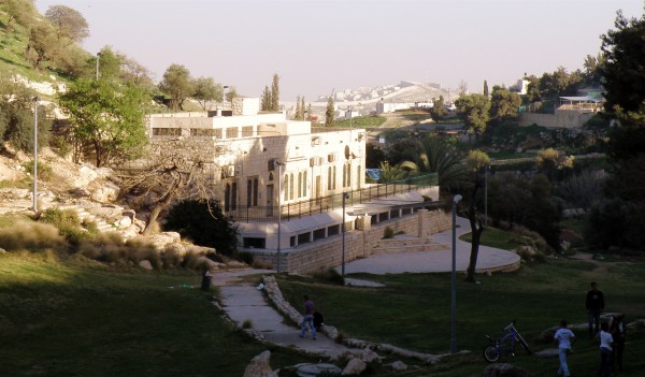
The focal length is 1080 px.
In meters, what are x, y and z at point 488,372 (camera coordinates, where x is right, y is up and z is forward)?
(2.92, -3.23, 18.91)

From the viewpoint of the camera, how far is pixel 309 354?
2589 centimetres

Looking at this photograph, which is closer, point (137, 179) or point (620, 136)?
point (620, 136)

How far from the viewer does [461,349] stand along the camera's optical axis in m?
27.9

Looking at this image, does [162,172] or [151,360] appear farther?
[162,172]

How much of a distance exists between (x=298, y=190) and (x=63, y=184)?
14877 mm

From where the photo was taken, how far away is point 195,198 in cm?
4844

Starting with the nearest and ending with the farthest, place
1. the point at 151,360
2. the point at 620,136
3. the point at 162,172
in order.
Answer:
the point at 151,360 → the point at 620,136 → the point at 162,172

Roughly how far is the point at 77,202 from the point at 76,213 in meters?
2.71

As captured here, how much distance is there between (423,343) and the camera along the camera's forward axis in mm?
29234

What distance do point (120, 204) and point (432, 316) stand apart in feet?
63.7

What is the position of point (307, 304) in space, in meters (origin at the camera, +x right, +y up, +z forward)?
(-0.39, -3.12, 28.92)

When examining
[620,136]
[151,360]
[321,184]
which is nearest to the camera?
[151,360]

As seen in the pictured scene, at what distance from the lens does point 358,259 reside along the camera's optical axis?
5625 cm

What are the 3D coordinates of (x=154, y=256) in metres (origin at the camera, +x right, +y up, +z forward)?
(-6.34, -2.55, 40.53)

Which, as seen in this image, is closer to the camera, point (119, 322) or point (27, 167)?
point (119, 322)

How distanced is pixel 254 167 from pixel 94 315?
2513 centimetres

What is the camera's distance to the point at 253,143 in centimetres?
5362

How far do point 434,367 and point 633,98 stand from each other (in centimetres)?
1815

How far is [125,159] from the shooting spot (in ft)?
177

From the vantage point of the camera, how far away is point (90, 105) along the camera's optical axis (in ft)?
172

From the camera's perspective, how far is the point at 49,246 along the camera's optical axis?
3766 centimetres

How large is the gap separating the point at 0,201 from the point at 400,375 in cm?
2450
